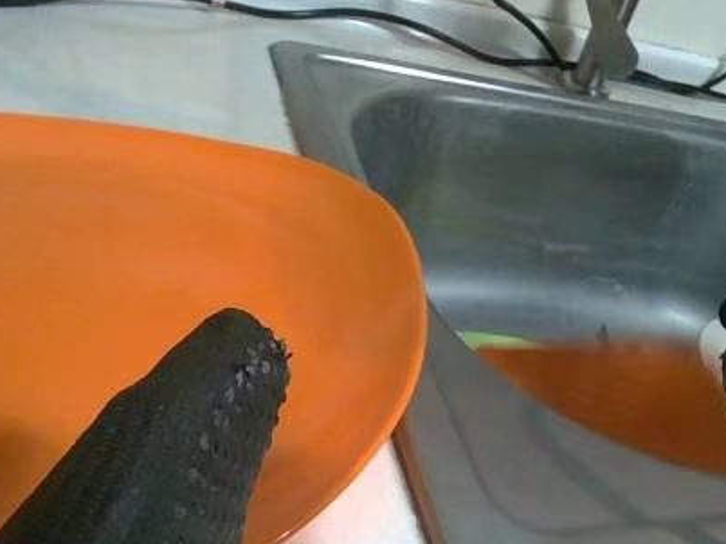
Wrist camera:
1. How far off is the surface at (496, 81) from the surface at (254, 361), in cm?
About 48.3 cm
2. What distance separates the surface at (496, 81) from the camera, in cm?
About 53.5 cm
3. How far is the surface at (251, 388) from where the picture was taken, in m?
About 0.089 m
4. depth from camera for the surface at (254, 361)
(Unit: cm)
About 9.2 cm
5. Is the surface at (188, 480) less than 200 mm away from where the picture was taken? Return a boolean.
True
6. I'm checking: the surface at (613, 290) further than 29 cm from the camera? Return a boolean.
True
